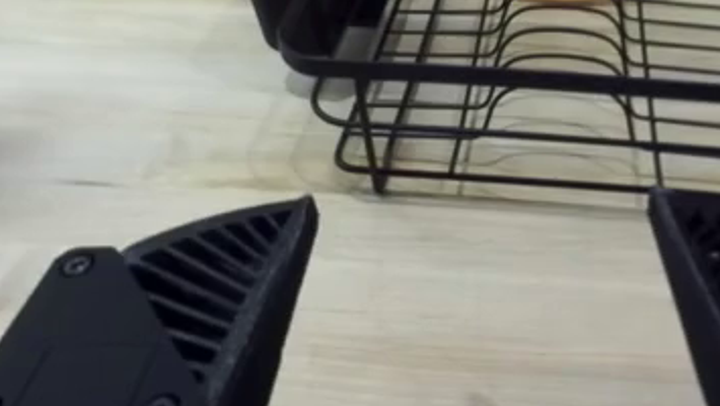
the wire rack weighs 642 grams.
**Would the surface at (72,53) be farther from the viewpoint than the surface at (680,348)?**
Yes.

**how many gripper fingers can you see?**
two

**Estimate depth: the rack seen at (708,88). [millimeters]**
299

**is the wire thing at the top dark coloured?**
yes, it's black

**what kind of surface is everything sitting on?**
a pale wood-look surface

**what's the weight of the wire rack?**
the wire rack weighs 642 grams.

